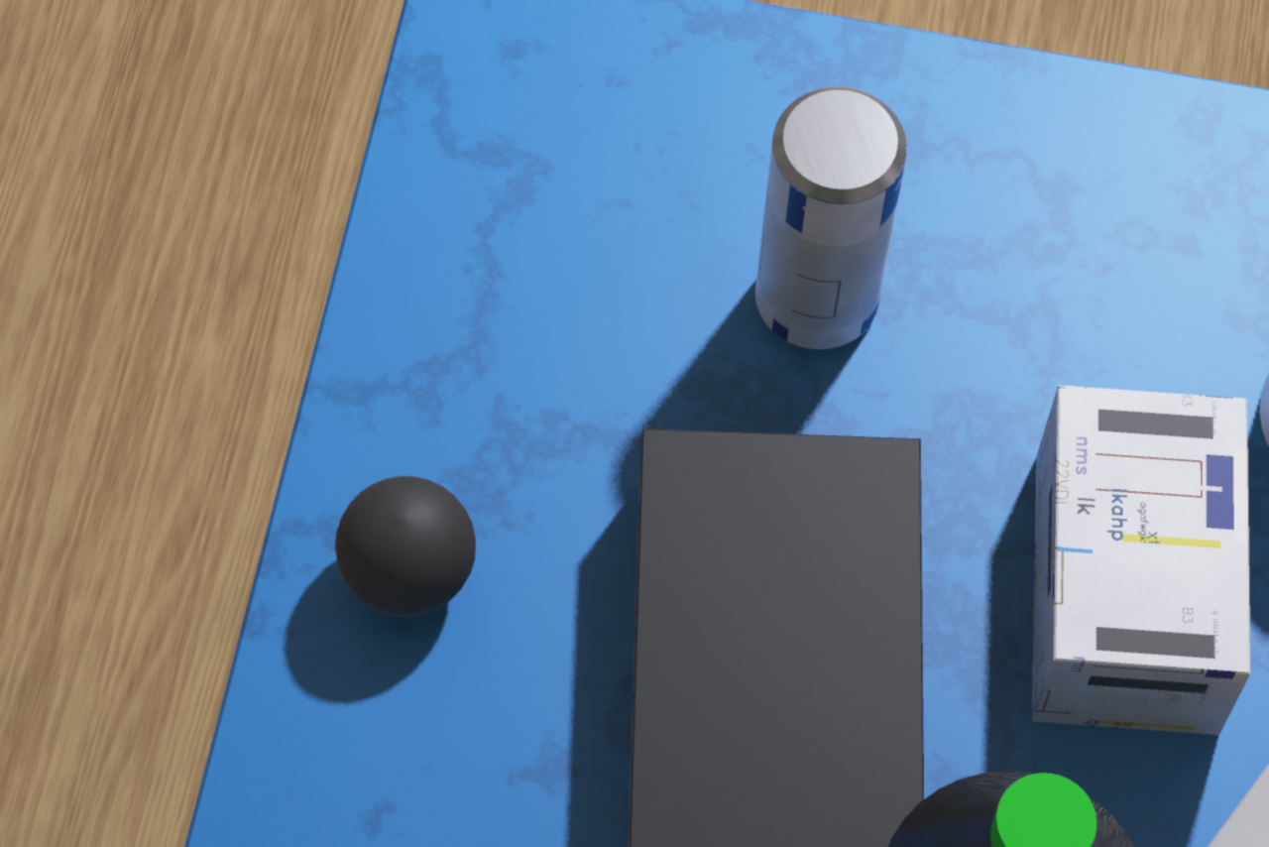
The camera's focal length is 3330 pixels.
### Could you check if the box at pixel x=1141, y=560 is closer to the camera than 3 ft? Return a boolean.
False

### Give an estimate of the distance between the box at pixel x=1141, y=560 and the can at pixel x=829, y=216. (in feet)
0.6 ft.

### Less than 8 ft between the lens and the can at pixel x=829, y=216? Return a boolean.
True

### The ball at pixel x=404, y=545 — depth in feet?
4.3 ft.

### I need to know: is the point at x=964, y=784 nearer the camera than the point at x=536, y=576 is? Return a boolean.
True

